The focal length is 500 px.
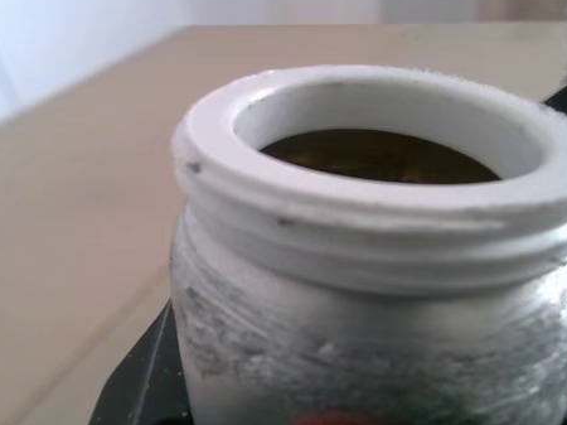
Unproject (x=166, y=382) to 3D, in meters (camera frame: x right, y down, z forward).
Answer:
(-0.015, 0.022, 0.064)

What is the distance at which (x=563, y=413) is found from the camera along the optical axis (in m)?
0.06

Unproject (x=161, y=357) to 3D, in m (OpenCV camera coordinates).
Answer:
(-0.017, 0.020, 0.068)

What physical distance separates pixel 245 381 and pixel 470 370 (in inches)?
0.99

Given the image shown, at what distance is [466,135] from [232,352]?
0.132 feet

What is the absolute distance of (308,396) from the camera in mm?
54

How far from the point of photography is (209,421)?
58mm

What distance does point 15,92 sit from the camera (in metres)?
0.65

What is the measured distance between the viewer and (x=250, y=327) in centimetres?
5.4

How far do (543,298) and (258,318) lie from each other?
0.03 metres

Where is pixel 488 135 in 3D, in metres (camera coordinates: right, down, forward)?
(0.026, -0.010, 0.063)

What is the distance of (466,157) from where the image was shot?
0.07 m

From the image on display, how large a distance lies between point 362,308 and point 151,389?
0.03m

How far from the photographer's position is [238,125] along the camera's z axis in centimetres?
6.0

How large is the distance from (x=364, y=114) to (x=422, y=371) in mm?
34

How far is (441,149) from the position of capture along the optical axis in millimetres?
67

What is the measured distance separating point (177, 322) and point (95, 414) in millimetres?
15

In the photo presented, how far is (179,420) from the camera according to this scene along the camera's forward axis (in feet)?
0.20
